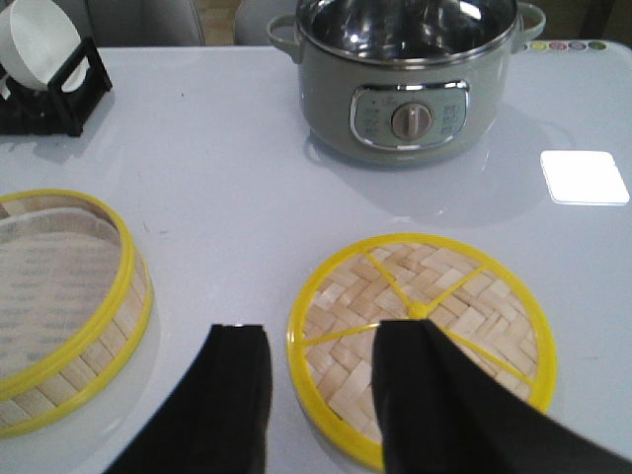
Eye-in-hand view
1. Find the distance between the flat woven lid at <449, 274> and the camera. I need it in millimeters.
Estimated at 438 mm.
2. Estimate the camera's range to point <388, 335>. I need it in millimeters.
Estimated at 108 mm.
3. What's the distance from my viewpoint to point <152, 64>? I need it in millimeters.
It's roughly 783 mm from the lens.
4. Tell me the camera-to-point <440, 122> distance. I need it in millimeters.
506 mm or so.
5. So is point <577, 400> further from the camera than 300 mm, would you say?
yes
